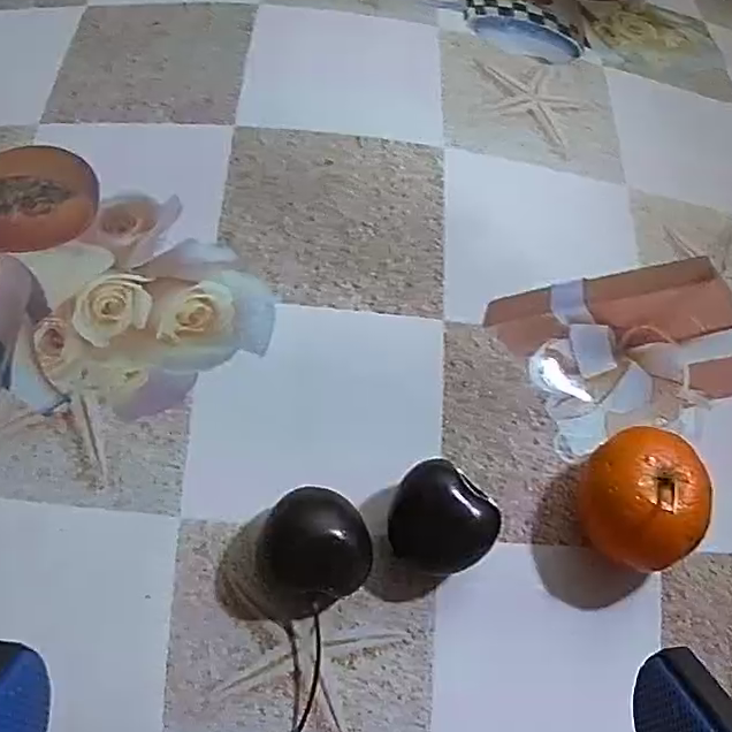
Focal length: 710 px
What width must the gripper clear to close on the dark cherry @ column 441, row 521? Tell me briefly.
roughly 0.026 meters

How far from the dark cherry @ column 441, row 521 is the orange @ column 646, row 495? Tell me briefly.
~0.051 meters

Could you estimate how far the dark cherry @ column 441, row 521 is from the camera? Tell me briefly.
Depth: 0.162 meters.

